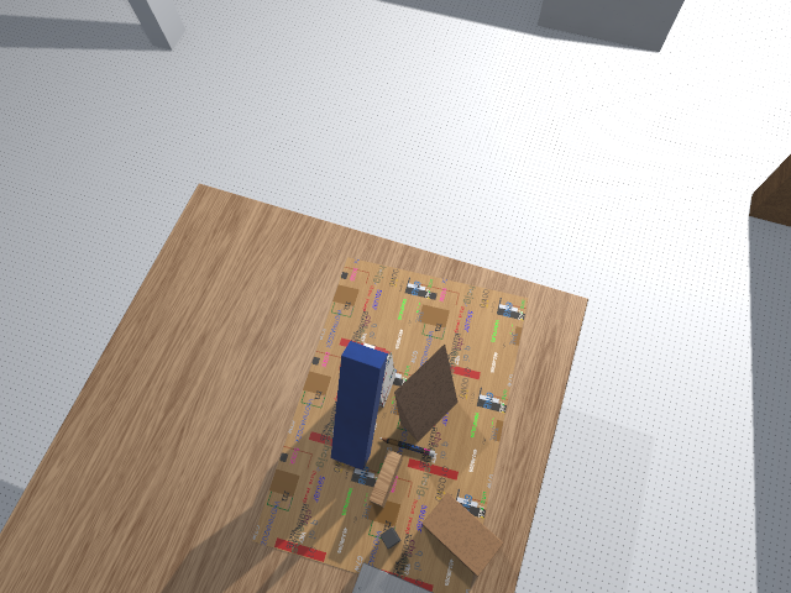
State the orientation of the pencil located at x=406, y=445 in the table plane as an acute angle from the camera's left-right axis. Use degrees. Around 16 degrees
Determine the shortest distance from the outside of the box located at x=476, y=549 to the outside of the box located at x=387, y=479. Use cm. Around 6 cm
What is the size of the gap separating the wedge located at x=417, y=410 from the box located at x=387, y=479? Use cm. Around 4 cm
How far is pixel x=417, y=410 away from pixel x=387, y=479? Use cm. Around 11 cm
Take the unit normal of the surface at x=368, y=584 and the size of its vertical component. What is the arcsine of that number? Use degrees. Around 89 degrees
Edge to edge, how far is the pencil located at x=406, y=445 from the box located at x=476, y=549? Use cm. Around 6 cm
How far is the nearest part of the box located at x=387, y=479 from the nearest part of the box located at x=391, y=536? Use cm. Around 3 cm
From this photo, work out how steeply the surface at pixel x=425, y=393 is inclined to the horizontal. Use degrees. Around 80 degrees
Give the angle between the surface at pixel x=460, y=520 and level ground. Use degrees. Around 0 degrees
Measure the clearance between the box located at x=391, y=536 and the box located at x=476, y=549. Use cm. Around 4 cm
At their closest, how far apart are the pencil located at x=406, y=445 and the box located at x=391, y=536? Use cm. Around 11 cm
